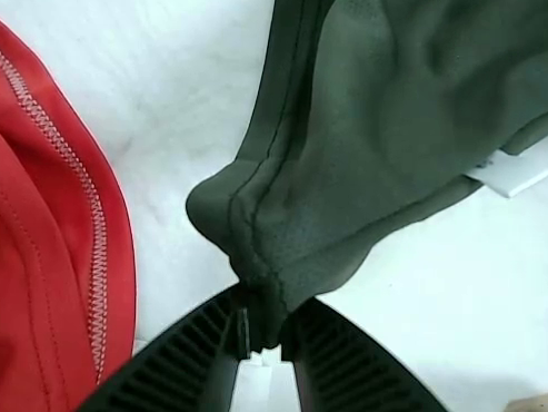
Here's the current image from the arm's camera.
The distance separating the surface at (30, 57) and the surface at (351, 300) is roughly 0.175 metres.
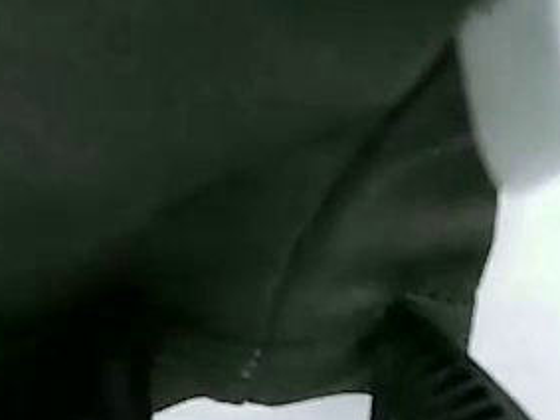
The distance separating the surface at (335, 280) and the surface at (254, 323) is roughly 0.013 metres.
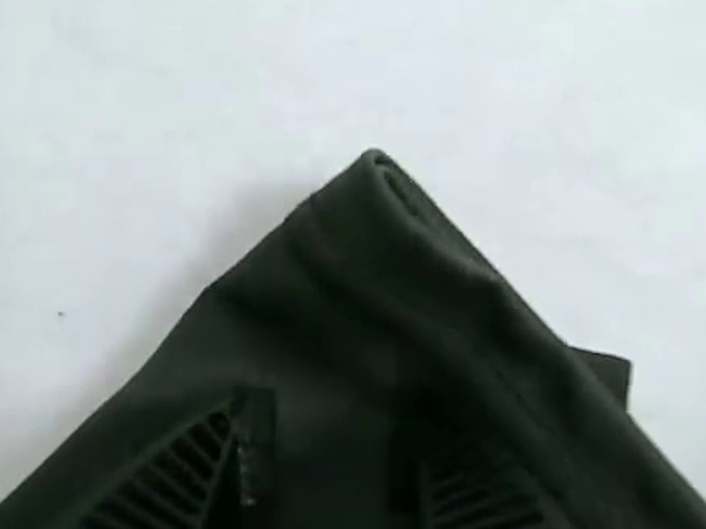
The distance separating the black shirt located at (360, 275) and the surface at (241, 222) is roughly 0.035 metres.
